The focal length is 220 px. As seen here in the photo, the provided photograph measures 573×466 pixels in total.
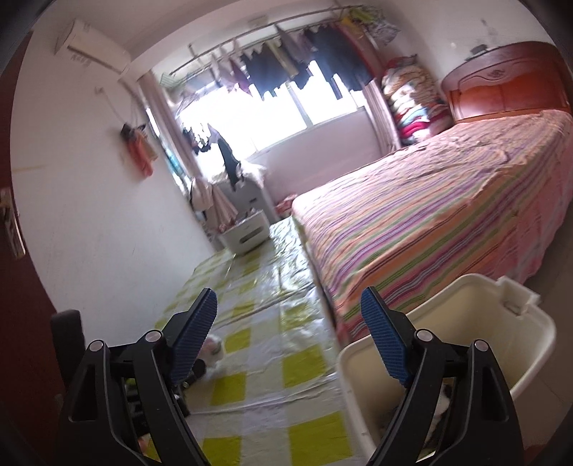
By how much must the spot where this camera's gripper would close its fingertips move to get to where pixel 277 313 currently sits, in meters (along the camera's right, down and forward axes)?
(-0.021, 0.106, 0.253)

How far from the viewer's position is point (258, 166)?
2.492 m

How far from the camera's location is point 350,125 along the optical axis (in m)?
2.633

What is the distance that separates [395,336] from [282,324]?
297 mm

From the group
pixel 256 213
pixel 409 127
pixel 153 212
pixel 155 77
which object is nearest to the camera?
pixel 256 213

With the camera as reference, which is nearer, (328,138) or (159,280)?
(159,280)

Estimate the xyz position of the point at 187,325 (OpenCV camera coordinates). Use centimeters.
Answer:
(-4.2, 3.8, 8.0)

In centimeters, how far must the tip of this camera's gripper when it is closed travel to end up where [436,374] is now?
9.4

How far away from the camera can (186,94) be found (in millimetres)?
1802

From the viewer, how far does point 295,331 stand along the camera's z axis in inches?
12.21

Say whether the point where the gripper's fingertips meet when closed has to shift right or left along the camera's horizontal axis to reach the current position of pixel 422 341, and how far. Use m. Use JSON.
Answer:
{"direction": "right", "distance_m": 0.050}

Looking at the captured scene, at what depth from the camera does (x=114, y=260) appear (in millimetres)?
742

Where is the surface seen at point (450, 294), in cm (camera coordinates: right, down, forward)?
(20.2, 7.4, 21.2)

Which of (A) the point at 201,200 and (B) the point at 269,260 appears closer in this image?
(B) the point at 269,260

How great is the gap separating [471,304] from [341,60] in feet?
8.956

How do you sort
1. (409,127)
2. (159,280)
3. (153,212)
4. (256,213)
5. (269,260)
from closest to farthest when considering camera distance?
(269,260) < (256,213) < (159,280) < (153,212) < (409,127)

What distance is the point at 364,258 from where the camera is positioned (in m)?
0.397

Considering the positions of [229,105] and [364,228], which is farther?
[229,105]

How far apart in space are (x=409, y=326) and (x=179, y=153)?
208.5 centimetres

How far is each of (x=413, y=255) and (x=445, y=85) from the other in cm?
254.8

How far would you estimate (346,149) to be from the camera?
8.903ft

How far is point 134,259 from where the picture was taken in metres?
0.873

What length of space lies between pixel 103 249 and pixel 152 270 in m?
0.318

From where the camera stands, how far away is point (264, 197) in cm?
231.0

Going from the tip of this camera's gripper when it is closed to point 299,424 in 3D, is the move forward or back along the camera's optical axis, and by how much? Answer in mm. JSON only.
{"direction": "forward", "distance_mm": 29}

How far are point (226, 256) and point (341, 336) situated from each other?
2.469 feet

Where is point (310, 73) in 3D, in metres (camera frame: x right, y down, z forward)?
(0.245, -1.745, 1.909)
